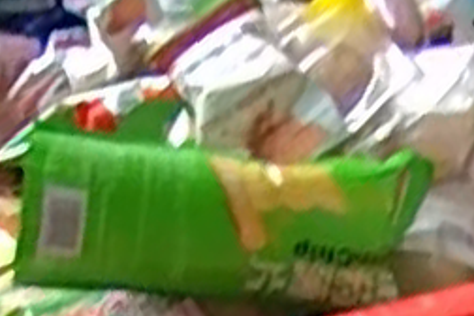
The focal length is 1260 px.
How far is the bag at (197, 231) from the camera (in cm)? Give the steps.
Edge pixels: (19, 203), (412, 224)
Actual size: about 19.8 cm
Size in pixels = sqrt((412 - 19)^2 + (224 - 203)^2) = 394 px
Distance from the camera = focal length * actual size / size in pixels = 1260 * 19.8 / 394 = 63.3 cm
